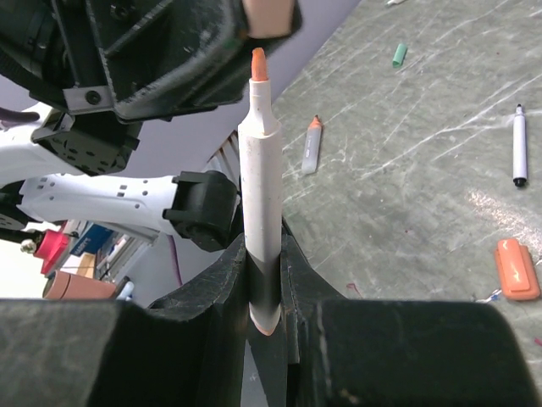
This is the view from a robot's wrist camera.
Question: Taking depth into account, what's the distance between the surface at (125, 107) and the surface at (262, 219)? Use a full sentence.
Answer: The distance of the surface at (125, 107) from the surface at (262, 219) is about 72 millimeters.

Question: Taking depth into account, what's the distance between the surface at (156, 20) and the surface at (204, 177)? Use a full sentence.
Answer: The distance of the surface at (156, 20) from the surface at (204, 177) is about 300 millimeters.

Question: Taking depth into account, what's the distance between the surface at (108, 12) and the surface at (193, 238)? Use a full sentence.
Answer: The distance of the surface at (108, 12) from the surface at (193, 238) is about 301 millimeters.

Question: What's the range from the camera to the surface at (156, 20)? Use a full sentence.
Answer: Along the camera's viewing axis, the surface at (156, 20) is 112 millimeters out.

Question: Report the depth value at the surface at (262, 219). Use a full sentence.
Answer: In camera coordinates, the surface at (262, 219) has a depth of 107 millimeters.

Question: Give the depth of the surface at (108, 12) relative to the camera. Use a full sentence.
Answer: The camera sees the surface at (108, 12) at a depth of 128 millimeters.

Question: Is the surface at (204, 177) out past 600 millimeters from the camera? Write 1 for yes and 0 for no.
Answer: 0

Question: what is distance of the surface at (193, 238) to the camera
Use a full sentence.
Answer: The camera sees the surface at (193, 238) at a depth of 402 millimeters.

